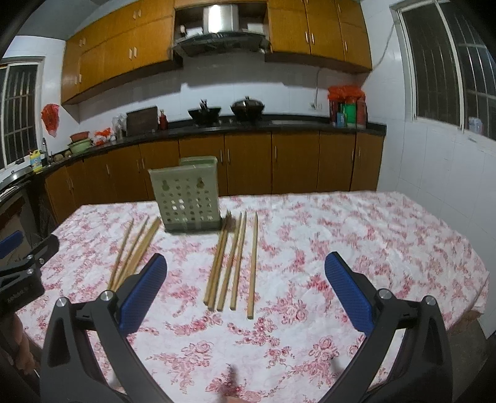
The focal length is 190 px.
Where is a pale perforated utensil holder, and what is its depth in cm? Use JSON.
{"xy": [185, 191], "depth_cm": 35.6}
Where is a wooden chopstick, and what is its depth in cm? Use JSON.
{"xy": [238, 224], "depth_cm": 41.8}
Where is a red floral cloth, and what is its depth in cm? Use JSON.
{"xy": [290, 354], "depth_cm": 16.2}
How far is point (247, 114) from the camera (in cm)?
157.2
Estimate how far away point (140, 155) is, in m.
1.454
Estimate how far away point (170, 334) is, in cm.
18.4
